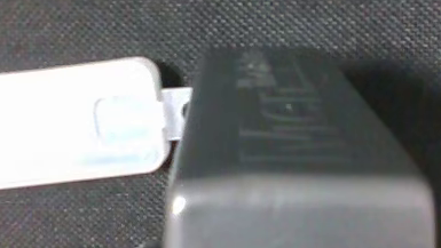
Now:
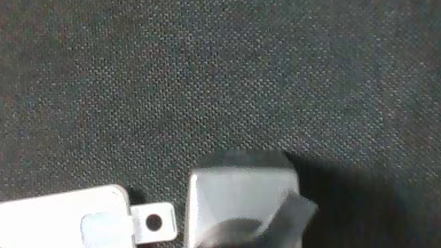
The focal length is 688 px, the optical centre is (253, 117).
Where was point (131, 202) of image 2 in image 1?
[162, 84]
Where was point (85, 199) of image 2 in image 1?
[99, 76]
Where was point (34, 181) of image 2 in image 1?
[34, 47]
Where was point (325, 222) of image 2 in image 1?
[431, 119]
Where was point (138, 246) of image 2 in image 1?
[171, 143]
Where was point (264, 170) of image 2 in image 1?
moved
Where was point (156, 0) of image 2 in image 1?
out of view
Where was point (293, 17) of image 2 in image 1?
out of view
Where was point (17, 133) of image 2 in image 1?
out of view
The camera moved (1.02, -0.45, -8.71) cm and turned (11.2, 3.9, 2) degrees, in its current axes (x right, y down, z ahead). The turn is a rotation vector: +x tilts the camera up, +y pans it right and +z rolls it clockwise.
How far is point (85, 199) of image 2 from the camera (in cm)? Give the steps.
Same point in image 1: (99, 76)
Lens distortion: small
With the camera's turn undone = (99, 76) rotated by (-11.2, -3.9, -2) degrees = (48, 218)
Parallax in x = 48 - 85 = -37 px
Pixels from centre = 48 - 253 = -205 px
Depth = (focal length * move right - pixels from centre * move ahead) / parallax = (688 * 1.02 - (-205) * (-8.71)) / (-37) = (701.76 - 1785.55) / (-37) = -1083.79 / (-37) = 29.3 cm
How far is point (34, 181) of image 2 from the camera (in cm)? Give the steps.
Same point in image 1: (34, 47)
Lens distortion: small
With the camera's turn undone = (34, 47) rotated by (-11.2, -3.9, -2) degrees = (-19, 191)
Parallax in x = -19 - 34 = -53 px
Pixels from centre = -19 - 253 = -272 px
Depth = (focal length * move right - pixels from centre * move ahead) / parallax = (688 * 1.02 - (-272) * (-8.71)) / (-53) = (701.76 - 2369.12) / (-53) = -1667.36 / (-53) = 31.5 cm
